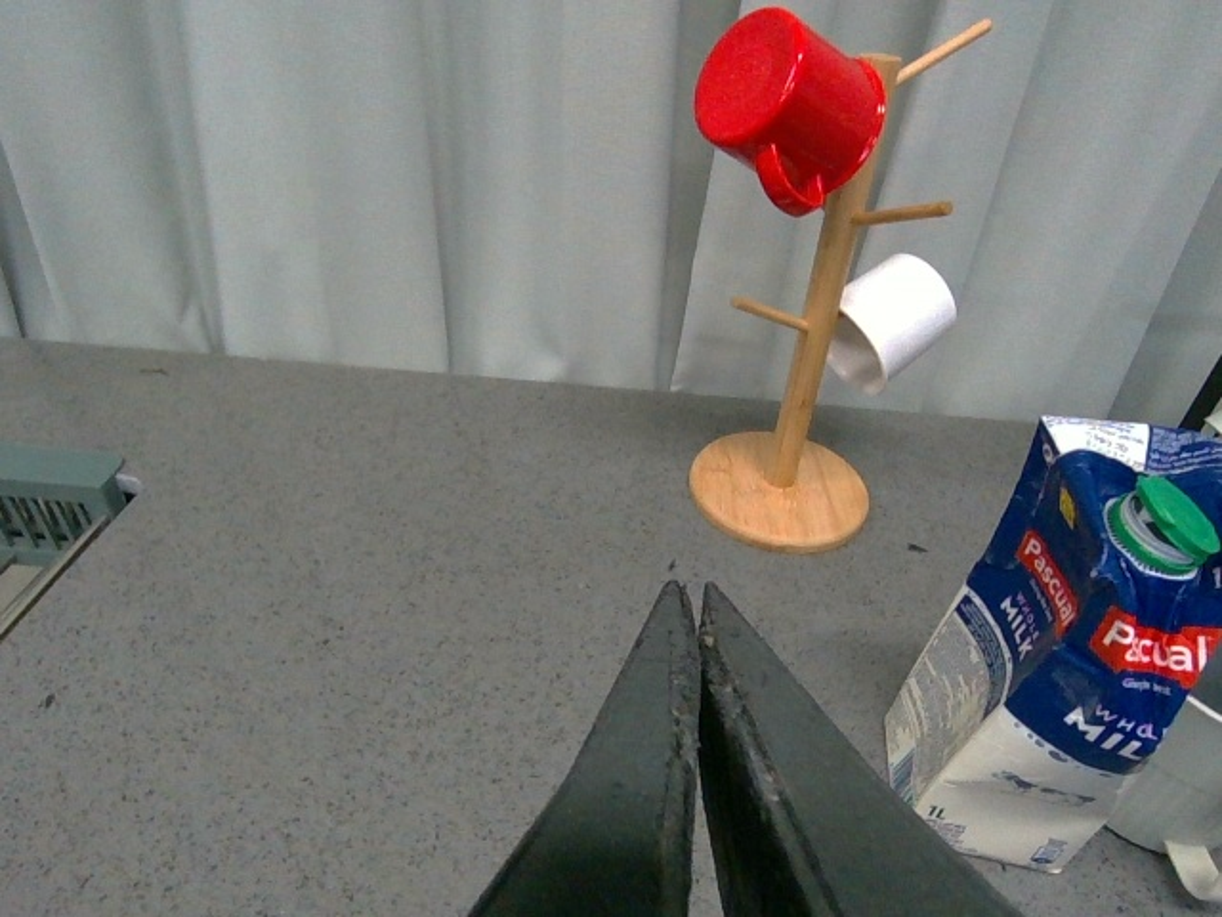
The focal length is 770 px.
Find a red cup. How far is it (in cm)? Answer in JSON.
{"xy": [795, 106], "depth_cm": 34.7}
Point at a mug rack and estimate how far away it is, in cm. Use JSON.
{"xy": [774, 488], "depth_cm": 55.1}
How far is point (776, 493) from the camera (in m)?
0.545
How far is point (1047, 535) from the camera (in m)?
0.282
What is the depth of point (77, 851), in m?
0.327
